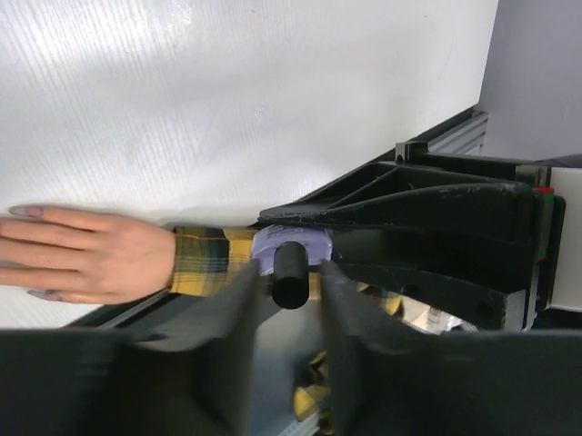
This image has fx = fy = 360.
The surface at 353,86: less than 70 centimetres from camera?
Yes

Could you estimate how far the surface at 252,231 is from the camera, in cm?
Around 42.0 centimetres

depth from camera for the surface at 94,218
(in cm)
Around 30.0 centimetres

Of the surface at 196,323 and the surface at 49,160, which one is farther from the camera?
The surface at 49,160

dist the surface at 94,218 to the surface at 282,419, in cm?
Around 51.7 centimetres

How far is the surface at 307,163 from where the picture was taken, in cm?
Around 46.1 centimetres

